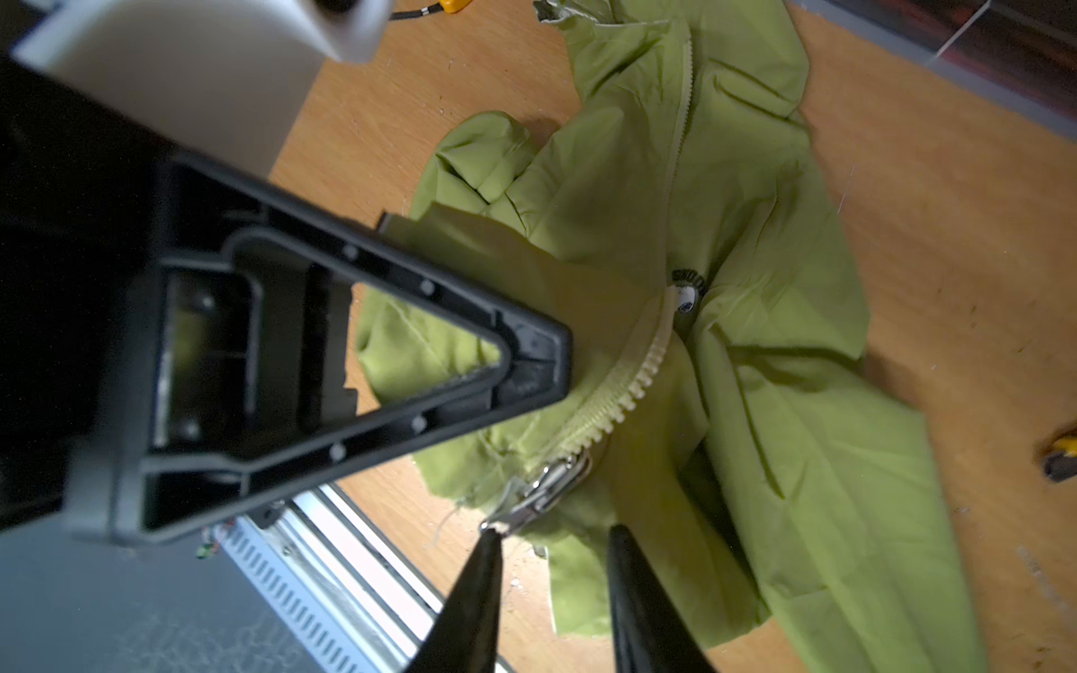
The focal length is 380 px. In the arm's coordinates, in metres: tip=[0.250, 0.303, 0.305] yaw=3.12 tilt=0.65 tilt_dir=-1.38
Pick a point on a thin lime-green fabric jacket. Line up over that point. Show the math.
Thin lime-green fabric jacket: at (659, 230)
Where the gripper would land: (546, 544)
Gap right in the image ~ 0.074 m
Gap up in the image ~ 0.188 m
Image right, in the arm's axes = (cos(yaw), sin(yaw)) = (cos(3.12), sin(3.12)) = (-1.000, 0.022)
Image up, in the arm's axes = (-sin(yaw), cos(yaw)) = (-0.022, -1.000)
Move = gap right * image right + gap up * image up = 0.074 * (-1.000, 0.022) + 0.188 * (-0.022, -1.000) = (-0.078, -0.186) m
Goal = tip + move = (0.250, 0.303) + (-0.078, -0.186) = (0.172, 0.117) m
Length of the move = sqrt((-0.078)**2 + (-0.186)**2) = 0.202 m
Lined up already (within 0.02 m)? 0.202 >= 0.02, so no
